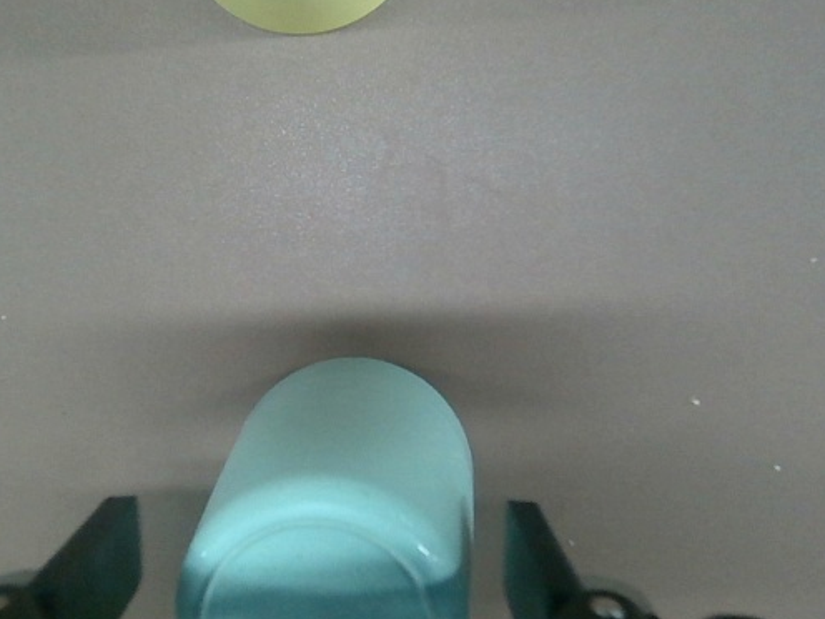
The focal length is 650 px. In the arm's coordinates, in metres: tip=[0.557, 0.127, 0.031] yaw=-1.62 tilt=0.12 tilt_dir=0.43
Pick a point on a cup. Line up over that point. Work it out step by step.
Cup: pixel (335, 498)
Spot straight below the gripper: (329, 519)
Offset right in the image ≈ 0.007 m
Offset up in the image ≈ 0.022 m
Image right, in the arm's axes = (cos(yaw), sin(yaw)) = (cos(-1.62), sin(-1.62)) = (-0.049, -0.999)
Image up, in the arm's axes = (-sin(yaw), cos(yaw)) = (0.999, -0.049)
Move = offset right * image right + offset up * image up = 0.007 * (-0.049, -0.999) + 0.022 * (0.999, -0.049) = (0.022, -0.008) m
New position = tip + move = (0.557, 0.127) + (0.022, -0.008) = (0.579, 0.119) m
Length of the move = sqrt(0.022^2 + (-0.008)^2) = 0.023 m
Lined up to begin with (within 0.02 m)? 0.023 >= 0.02, so no
